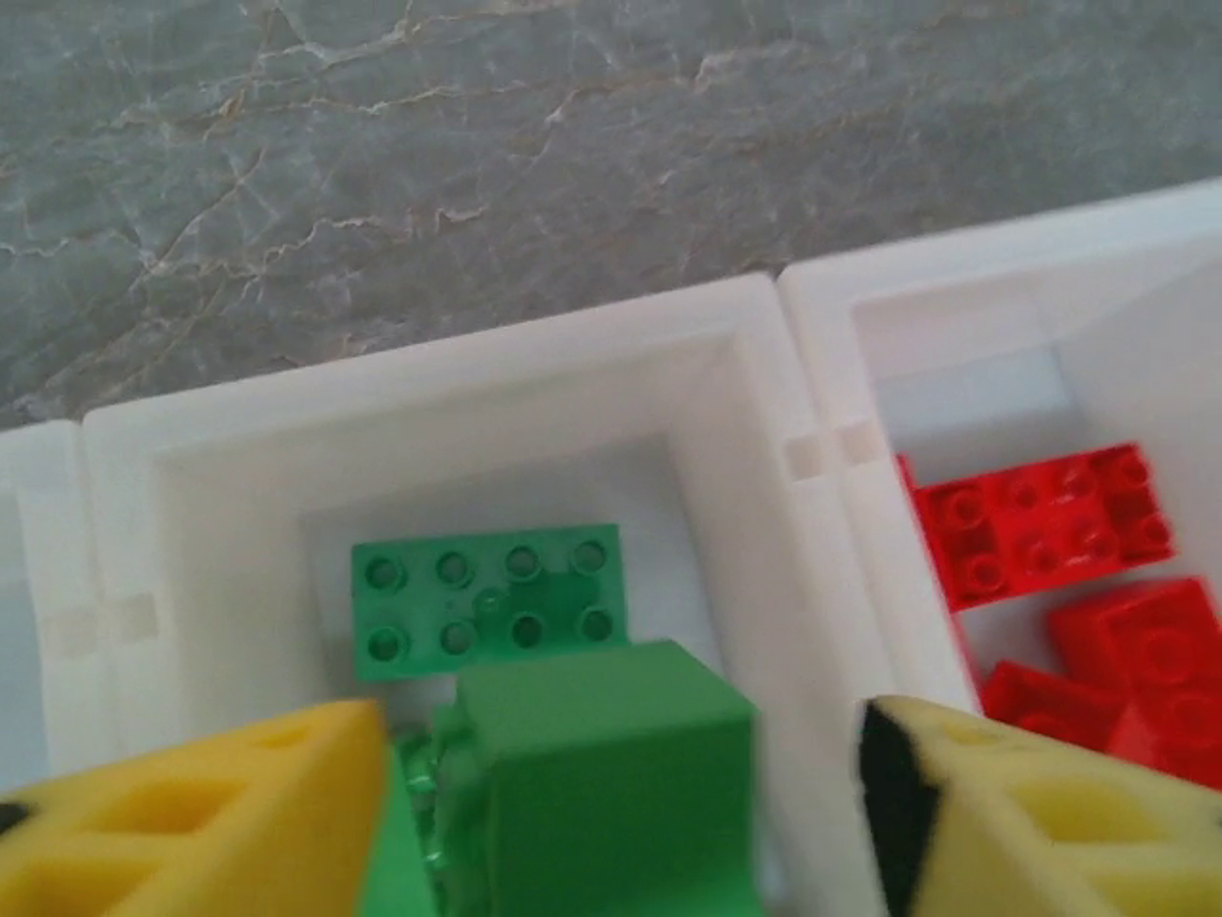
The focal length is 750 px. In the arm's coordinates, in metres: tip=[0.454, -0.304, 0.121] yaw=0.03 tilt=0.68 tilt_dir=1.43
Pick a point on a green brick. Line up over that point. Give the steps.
Green brick: at (602, 755)
Where the gripper would land: (611, 738)
Error right in the image ≈ -0.001 m
Error up in the image ≈ -0.002 m
Image right, in the arm's axes = (cos(yaw), sin(yaw)) = (cos(0.03), sin(0.03)) = (1.000, 0.030)
Image up, in the arm's axes = (-sin(yaw), cos(yaw)) = (-0.030, 1.000)
Move = error right · image right + error up · image up = -0.001 · (1.000, 0.030) + (-0.002) · (-0.030, 1.000) = (-0.001, -0.002) m
Goal = tip + move = (0.454, -0.304) + (-0.001, -0.002) = (0.453, -0.306) m
Length of the move = √((-0.001)² + (-0.002)²) = 0.002 m
Lined up to begin with (within 0.02 m)? 0.002 < 0.02, so yes
